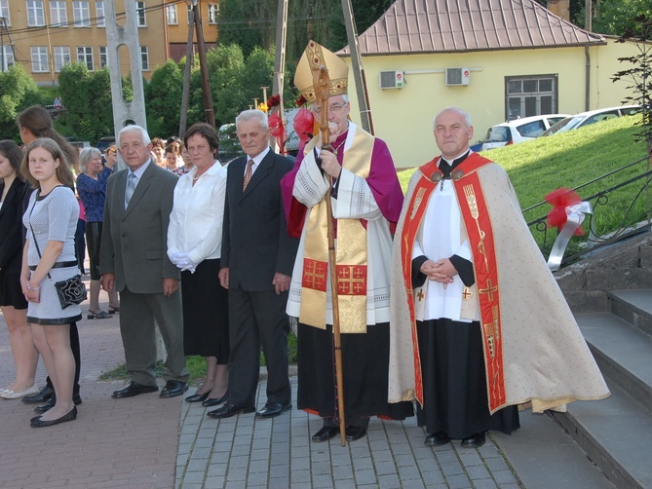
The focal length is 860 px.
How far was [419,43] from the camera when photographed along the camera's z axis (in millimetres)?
26901

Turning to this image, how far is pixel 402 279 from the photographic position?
5223mm

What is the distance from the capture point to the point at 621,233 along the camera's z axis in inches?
283

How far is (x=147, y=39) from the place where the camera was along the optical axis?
64.0 metres

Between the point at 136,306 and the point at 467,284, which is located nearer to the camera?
the point at 467,284

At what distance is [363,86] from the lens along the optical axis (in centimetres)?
875

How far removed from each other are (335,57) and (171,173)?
1.83 m

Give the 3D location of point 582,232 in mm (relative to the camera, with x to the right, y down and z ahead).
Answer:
(2070, -98, 6930)

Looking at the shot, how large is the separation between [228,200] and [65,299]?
1.32m

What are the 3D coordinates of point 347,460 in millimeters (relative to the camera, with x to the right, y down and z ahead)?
(128, 1290, 5140)

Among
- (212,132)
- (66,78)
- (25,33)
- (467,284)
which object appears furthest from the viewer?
(25,33)

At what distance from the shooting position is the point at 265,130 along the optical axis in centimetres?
590

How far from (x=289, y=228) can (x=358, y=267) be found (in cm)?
58

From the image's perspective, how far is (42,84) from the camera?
63907 millimetres

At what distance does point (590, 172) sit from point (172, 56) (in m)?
58.6

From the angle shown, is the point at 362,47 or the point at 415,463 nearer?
the point at 415,463

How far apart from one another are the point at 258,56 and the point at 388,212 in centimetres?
3447

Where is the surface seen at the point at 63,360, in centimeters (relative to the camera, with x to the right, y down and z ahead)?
(-185, 82, 607)

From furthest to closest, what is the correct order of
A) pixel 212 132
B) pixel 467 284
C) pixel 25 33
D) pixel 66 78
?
1. pixel 25 33
2. pixel 66 78
3. pixel 212 132
4. pixel 467 284

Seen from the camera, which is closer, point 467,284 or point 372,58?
point 467,284

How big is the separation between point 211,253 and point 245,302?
464 millimetres

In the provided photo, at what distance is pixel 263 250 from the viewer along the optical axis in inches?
228

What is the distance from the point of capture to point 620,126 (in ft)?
49.4
